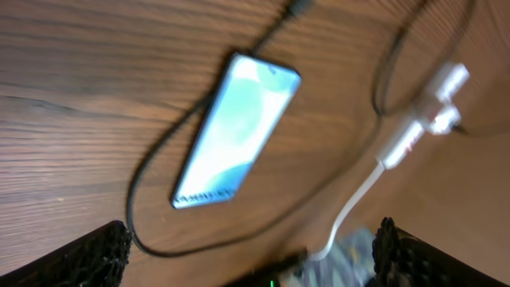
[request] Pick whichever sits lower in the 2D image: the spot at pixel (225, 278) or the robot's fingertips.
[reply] The spot at pixel (225, 278) is lower in the 2D image.
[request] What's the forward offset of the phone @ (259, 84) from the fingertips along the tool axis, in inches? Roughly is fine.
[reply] 5 in or so.
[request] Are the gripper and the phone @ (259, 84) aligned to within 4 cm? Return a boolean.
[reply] true
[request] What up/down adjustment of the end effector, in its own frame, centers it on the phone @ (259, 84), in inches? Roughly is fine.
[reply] Move the gripper 1 in up.
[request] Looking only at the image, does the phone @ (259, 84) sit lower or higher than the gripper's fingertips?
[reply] In the image, the phone @ (259, 84) appears higher than the gripper's fingertips.
